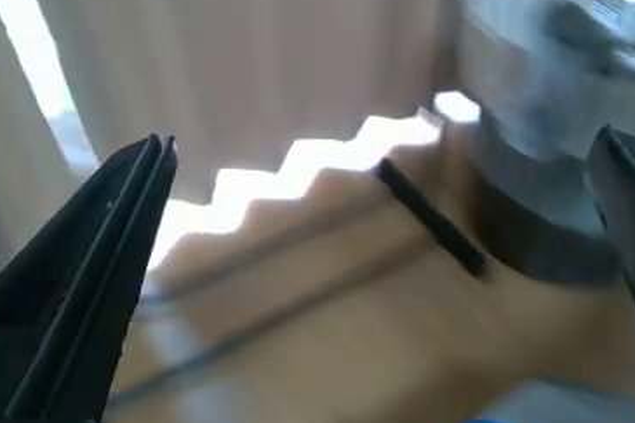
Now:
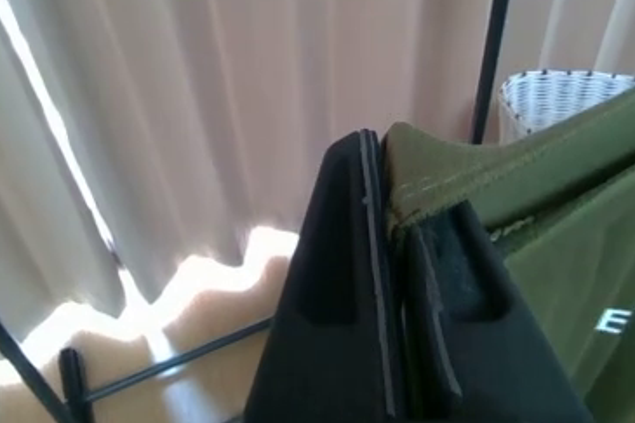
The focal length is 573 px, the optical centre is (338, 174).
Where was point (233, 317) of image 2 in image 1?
[215, 252]
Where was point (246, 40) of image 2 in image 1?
out of view
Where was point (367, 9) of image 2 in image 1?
out of view
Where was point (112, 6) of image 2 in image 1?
out of view
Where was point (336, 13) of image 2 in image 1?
out of view
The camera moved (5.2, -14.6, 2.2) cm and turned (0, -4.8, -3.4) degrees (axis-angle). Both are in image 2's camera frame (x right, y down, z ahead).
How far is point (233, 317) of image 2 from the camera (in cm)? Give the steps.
Match in image 1: (215, 252)
Lens distortion: small
Without the rotation = (215, 252) rotated by (0, 4.8, 3.4) degrees = (260, 245)
Disparity in y = 245 - 317 = -72 px
Pixels from centre = 245 - 174 = 71 px
Depth = (focal length * move down - pixels from centre * move ahead) / disparity = (573 * (-14.6) - 71 * 2.2) / (-72) = (-8365.8 - 156.2) / (-72) = -8522 / (-72) = 118.4 cm
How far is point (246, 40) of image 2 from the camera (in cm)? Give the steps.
Match in image 1: out of view, so can't triangulate
Depth by eye ≈ 94.5 cm
